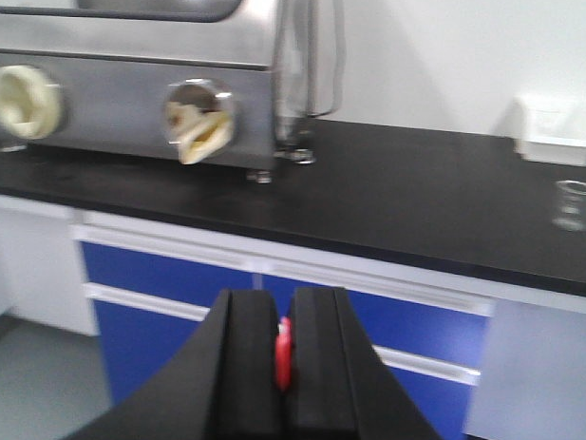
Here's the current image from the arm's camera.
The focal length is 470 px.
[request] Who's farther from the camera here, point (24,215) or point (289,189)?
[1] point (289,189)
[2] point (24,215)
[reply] 2
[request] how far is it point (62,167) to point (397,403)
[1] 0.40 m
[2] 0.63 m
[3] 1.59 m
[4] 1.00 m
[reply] 4
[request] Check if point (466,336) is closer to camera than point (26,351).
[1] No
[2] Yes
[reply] 2
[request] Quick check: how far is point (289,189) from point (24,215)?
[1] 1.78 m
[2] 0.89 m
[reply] 2
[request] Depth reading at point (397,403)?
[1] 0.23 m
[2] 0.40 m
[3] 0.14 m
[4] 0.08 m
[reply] 4
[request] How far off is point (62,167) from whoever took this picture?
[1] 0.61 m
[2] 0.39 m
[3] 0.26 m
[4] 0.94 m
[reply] 4
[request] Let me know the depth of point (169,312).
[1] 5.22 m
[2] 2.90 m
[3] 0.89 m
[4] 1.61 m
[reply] 3
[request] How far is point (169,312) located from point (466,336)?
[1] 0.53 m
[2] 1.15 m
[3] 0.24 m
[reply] 1
